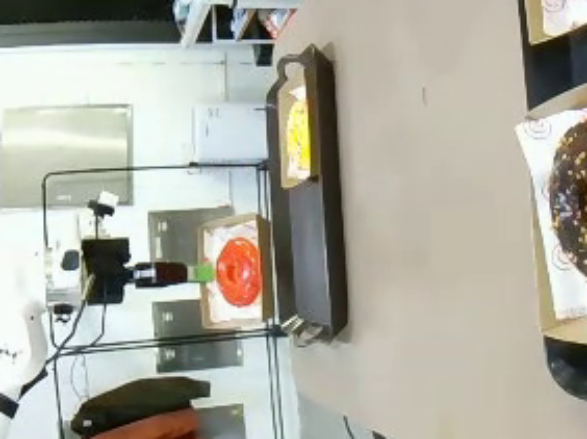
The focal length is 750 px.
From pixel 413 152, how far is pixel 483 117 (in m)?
0.140

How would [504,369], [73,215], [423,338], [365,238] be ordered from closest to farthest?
[504,369] < [423,338] < [365,238] < [73,215]

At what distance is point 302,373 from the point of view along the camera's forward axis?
1.157m

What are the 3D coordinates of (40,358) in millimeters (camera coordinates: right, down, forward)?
(-333, 174, 940)

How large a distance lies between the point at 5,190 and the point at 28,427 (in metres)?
1.381

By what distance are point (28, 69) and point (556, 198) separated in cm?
439.3

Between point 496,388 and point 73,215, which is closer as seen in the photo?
point 496,388

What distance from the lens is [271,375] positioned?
4544mm

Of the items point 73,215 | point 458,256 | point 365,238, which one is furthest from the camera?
point 73,215

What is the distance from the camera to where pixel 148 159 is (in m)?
4.483

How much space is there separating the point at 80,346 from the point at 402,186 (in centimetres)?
387.6

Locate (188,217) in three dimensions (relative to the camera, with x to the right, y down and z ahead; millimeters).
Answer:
(-632, -18, 4511)

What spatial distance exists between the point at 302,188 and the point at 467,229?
18.42 inches

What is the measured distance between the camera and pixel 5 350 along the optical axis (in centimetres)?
91.9

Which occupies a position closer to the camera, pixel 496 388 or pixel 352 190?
pixel 496 388

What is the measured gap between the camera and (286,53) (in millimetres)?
1183

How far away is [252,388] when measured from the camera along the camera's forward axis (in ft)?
14.814

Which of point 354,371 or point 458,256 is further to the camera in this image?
point 354,371

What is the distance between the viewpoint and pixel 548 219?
17.62 inches

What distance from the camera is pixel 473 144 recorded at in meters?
0.610

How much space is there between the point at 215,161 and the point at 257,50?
2.462ft

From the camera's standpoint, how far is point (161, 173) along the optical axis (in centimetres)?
449.1

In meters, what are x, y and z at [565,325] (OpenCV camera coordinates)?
(0.167, 0.064, 0.442)
